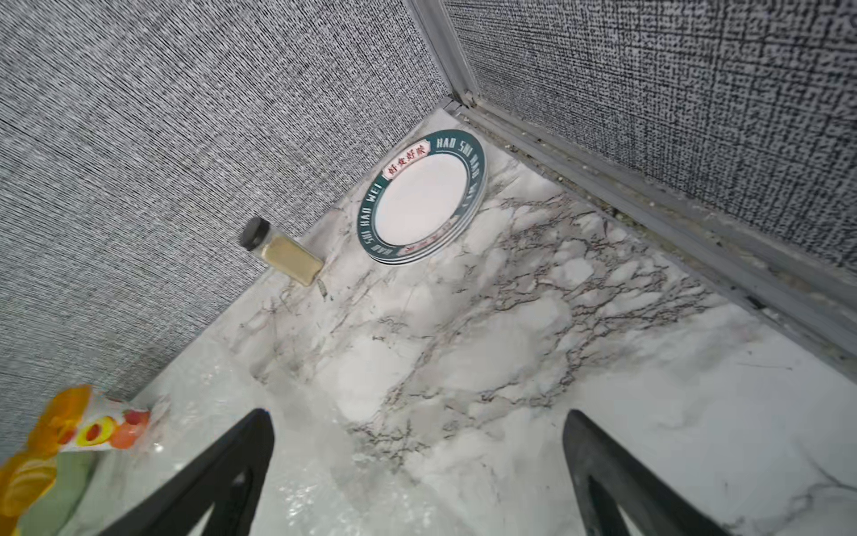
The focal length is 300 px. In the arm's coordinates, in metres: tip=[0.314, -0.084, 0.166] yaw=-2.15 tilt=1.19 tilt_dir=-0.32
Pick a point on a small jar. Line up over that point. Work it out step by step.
Small jar: at (266, 240)
Where the gripper would land: (543, 471)
Offset right in the image ≈ -0.266 m
Offset up in the image ≈ 0.231 m
Image right, in the arm's axes = (cos(yaw), sin(yaw)) = (cos(-2.15), sin(-2.15)) = (-0.547, -0.837)
Image up, in the arm's axes = (-sin(yaw), cos(yaw)) = (0.837, -0.547)
Move = offset right × image right + offset up × image up = -0.266 × (-0.547, -0.837) + 0.231 × (0.837, -0.547) = (0.339, 0.096) m
Target = tip + move = (0.314, -0.084) + (0.339, 0.096) = (0.653, 0.012) m
Distance to move = √(0.339² + 0.096²) = 0.352 m
Lined up to begin with (within 0.02 m)? 0.352 ≥ 0.02, so no
